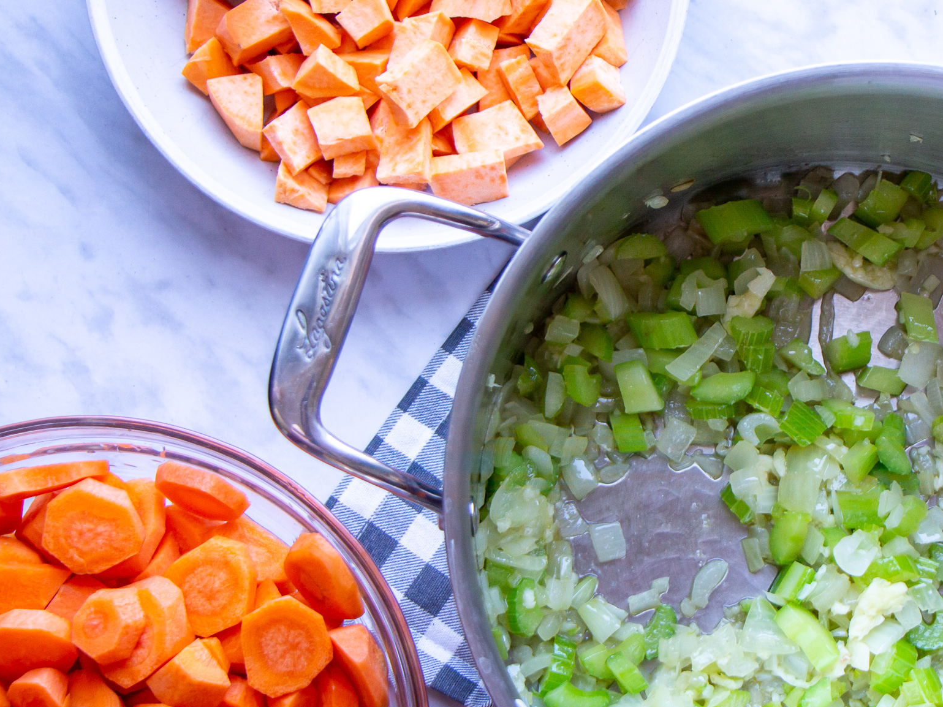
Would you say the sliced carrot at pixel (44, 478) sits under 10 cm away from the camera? No.
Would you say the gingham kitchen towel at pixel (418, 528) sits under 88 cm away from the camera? Yes.
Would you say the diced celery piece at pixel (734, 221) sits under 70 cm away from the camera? Yes.
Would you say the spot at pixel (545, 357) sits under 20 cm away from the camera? No.
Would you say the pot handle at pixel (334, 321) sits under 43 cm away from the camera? Yes.
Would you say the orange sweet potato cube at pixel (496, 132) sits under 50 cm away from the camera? Yes.
